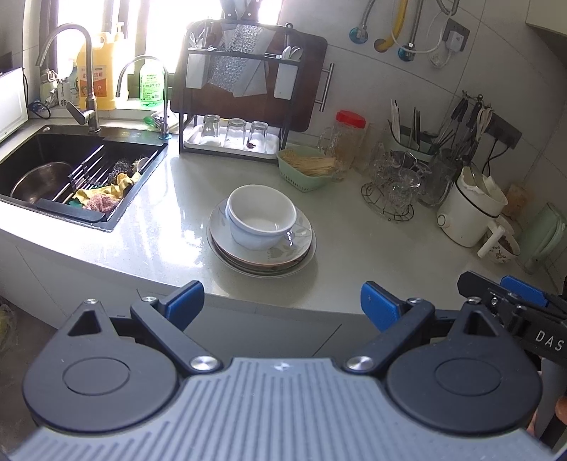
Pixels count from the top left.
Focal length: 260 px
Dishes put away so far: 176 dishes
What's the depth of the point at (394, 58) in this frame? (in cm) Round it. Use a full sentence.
From where the picture was taken, the point at (394, 58) is about 65 centimeters away.

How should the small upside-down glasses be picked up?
Gently, one at a time

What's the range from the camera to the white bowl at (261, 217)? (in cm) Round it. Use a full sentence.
The scene depth at the white bowl at (261, 217) is 52 centimeters.

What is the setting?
It is a kitchen with a sink set into a pale counter.

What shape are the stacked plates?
Round

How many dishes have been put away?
176 dishes

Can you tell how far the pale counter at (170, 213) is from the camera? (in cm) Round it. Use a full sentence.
The scene depth at the pale counter at (170, 213) is 52 centimeters.

